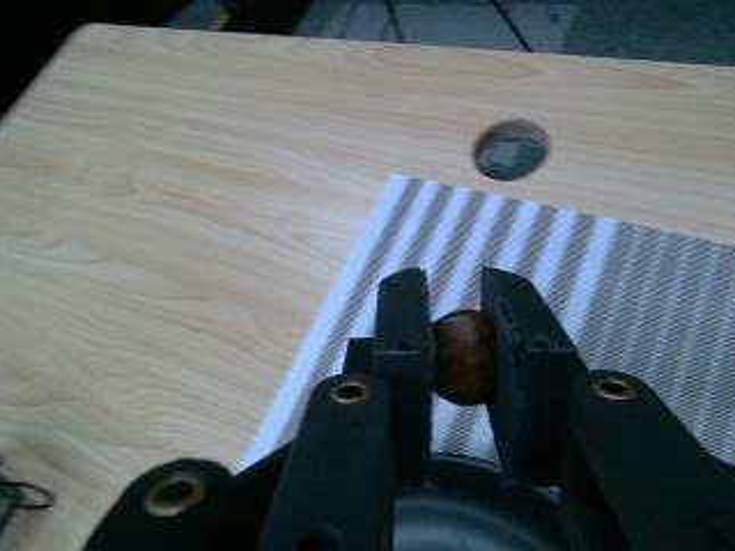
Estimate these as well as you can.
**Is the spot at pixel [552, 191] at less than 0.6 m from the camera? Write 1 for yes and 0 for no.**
1

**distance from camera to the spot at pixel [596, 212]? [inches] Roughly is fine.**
11 in.

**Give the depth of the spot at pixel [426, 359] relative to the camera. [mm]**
75 mm.

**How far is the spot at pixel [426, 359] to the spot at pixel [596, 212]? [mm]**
242 mm.

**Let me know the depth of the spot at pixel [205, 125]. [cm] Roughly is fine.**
44 cm.

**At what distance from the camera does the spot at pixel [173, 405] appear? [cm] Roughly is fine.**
33 cm.

